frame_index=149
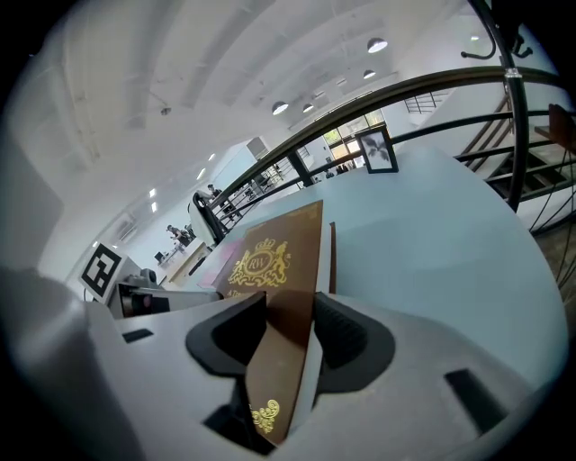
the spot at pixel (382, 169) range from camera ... 394 mm.
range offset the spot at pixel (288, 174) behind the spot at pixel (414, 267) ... 5512 mm.
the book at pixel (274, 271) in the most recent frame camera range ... 127 mm.
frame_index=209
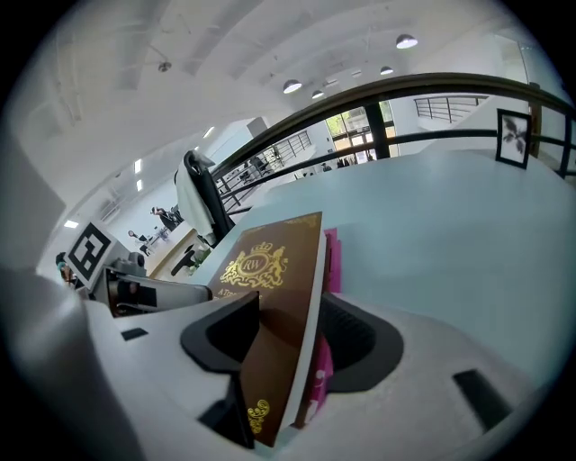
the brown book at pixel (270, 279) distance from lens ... 129 mm.
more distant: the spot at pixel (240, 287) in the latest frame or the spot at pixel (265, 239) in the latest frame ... The spot at pixel (265, 239) in the latest frame.
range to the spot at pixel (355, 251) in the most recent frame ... 202 mm.
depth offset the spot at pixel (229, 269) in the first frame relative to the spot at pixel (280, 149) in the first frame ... -574 mm.
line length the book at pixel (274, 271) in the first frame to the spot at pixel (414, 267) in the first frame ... 206 mm.
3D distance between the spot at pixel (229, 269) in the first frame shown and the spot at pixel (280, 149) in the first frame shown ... 763 mm.
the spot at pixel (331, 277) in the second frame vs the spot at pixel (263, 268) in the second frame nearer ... The spot at pixel (263, 268) in the second frame.
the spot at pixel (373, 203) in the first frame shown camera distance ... 328 mm.
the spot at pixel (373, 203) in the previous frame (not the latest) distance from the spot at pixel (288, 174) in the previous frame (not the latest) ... 5770 mm.
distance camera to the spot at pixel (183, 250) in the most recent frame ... 842 mm.
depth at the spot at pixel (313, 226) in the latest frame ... 153 mm.
